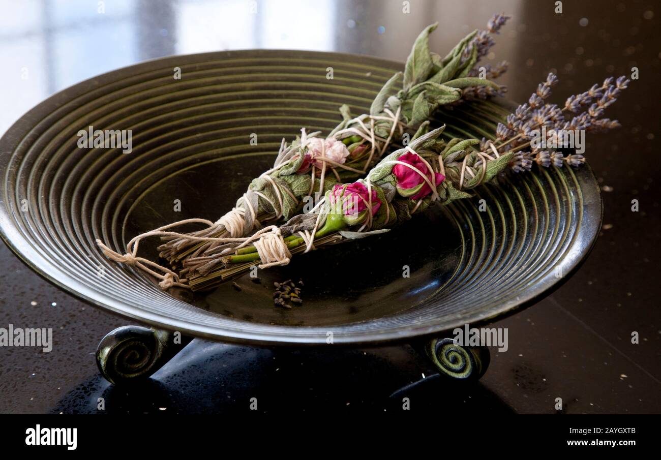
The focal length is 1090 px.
length the spiral scroll stand leg at pixel (136, 353) please
[m] Roughly is fine. -> 0.05
Can you tell whether the spiral scroll stand leg at pixel (136, 353) is broader than 0.04 meters? Reply YES or NO. -> NO
Can you tell how far the green leaf at pixel (419, 59) is from the camera? [m] Roughly is fine. -> 0.58
